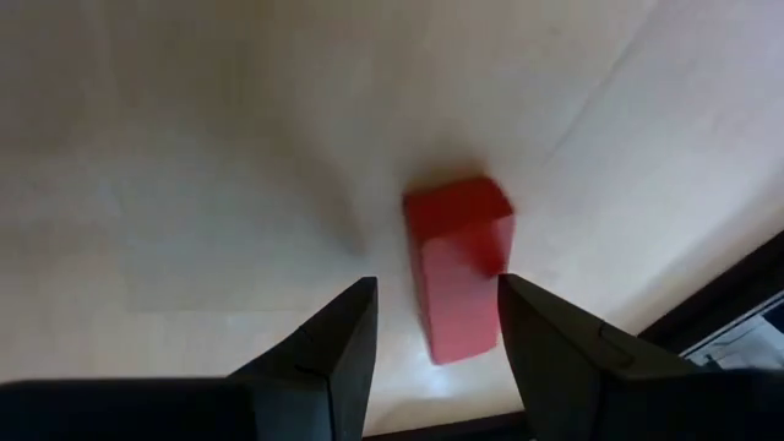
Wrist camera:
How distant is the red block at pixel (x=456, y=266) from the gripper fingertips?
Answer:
11 mm
